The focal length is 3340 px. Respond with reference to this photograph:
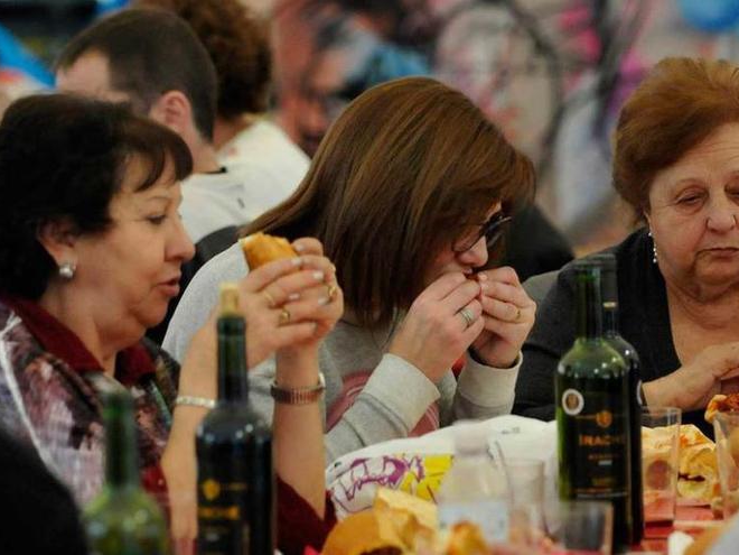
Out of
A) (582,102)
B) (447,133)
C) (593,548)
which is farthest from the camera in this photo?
(582,102)

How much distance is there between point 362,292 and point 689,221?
1075 millimetres

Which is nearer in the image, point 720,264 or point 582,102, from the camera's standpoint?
point 720,264

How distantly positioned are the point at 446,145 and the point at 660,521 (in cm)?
105

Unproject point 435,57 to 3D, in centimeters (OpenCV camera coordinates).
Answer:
(25, -83, 1265)

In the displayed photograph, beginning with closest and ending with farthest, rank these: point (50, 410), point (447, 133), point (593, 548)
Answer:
point (593, 548) → point (50, 410) → point (447, 133)

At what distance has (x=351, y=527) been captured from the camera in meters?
4.24

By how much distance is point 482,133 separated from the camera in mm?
5701

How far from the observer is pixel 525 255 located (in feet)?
30.7

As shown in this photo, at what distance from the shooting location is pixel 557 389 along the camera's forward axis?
14.5 feet

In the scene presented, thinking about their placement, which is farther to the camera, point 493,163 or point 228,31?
point 228,31

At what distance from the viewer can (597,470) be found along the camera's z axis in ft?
14.2

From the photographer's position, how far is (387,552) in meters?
4.14

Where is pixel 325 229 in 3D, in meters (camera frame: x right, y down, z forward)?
(-0.08, -0.08, 5.66)

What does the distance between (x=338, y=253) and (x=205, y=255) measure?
7.95 feet

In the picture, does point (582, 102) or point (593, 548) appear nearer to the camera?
point (593, 548)

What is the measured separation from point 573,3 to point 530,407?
6427 mm

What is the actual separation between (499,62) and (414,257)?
703cm

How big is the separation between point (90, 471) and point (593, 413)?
0.65 meters

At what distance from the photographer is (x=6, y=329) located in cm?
448

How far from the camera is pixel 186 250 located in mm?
4879

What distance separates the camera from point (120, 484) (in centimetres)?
324

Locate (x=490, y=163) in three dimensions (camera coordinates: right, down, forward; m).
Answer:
(0.21, -0.19, 5.66)
